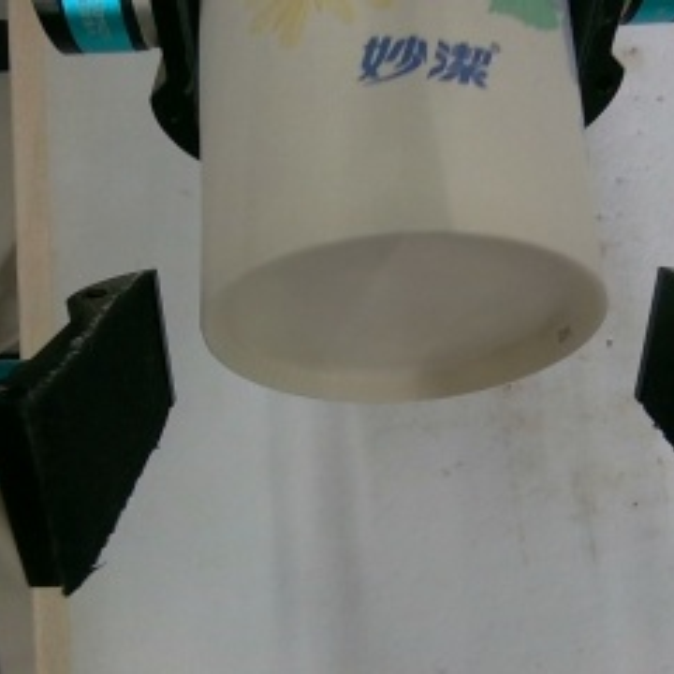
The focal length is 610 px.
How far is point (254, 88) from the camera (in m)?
0.078
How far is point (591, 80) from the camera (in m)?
0.121
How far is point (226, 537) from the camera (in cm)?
19.1
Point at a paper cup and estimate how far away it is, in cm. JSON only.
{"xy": [400, 212], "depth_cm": 6.8}
